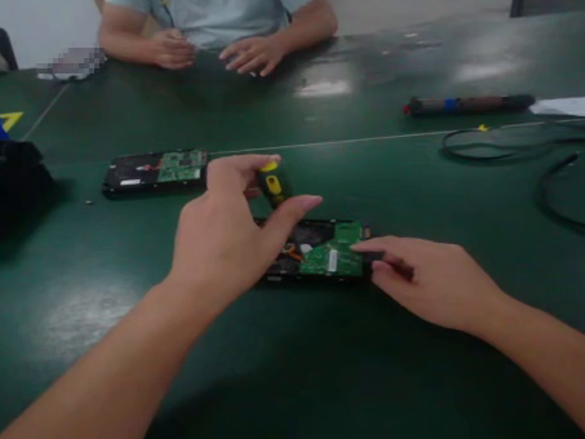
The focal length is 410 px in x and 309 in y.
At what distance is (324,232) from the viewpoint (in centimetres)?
45.1

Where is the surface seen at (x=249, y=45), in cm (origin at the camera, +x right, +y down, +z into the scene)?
(-8.9, -46.8, 84.4)

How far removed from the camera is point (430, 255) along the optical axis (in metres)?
0.360

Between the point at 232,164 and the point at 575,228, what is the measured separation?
39.0cm

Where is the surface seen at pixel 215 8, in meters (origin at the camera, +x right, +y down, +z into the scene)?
(-0.203, -0.731, 1.086)

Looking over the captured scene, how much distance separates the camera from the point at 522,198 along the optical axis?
1.652 feet

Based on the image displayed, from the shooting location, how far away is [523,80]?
772 millimetres

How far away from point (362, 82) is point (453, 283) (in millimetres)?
640

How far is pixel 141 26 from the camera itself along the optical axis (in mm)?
1053

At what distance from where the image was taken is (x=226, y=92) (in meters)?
0.888

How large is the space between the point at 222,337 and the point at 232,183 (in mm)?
203

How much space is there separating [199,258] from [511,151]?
50.6 cm

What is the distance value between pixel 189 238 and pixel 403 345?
0.822 feet

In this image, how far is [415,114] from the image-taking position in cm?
68.7

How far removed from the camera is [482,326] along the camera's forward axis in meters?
0.323

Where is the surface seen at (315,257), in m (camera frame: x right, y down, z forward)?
(0.023, 0.052, 0.417)

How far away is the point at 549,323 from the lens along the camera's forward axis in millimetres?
308
